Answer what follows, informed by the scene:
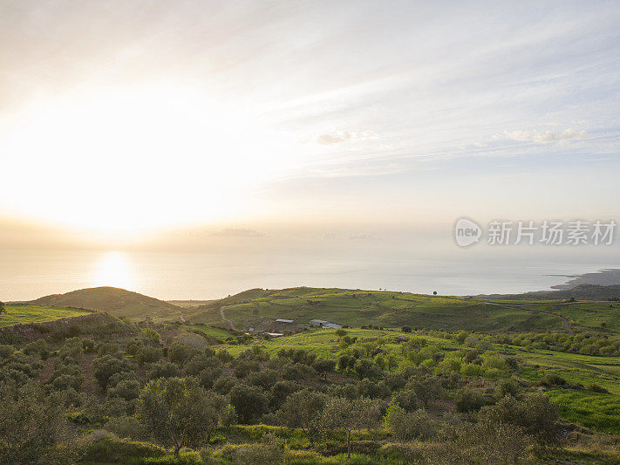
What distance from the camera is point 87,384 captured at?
36544 mm

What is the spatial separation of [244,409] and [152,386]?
1073 centimetres

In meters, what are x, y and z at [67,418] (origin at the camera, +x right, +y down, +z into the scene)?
(-19.56, 15.04, 25.23)

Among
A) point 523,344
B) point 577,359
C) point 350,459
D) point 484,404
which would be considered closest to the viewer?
point 350,459

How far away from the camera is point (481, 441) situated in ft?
50.7

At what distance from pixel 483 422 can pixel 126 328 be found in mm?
68458

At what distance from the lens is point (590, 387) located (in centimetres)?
3835

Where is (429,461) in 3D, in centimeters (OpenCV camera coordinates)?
(498, 961, 1362)

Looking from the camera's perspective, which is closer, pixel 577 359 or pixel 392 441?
pixel 392 441

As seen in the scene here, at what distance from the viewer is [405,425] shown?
2280cm

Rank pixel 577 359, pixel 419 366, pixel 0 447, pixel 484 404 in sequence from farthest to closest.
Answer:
pixel 577 359 > pixel 419 366 > pixel 484 404 > pixel 0 447

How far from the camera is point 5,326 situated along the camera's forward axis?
4890cm

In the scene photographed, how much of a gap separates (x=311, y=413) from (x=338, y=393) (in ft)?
31.8

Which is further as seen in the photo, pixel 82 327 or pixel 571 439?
pixel 82 327

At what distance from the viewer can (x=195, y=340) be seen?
203ft

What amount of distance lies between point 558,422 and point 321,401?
2304 centimetres

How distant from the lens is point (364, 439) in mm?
23469

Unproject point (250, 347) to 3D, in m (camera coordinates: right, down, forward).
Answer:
(-11.52, 22.34, 61.49)

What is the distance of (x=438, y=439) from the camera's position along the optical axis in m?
18.9

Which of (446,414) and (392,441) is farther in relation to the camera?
(446,414)

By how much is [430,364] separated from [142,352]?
42.1 meters

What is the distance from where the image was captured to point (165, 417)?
18.2 meters

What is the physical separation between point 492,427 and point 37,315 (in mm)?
77404
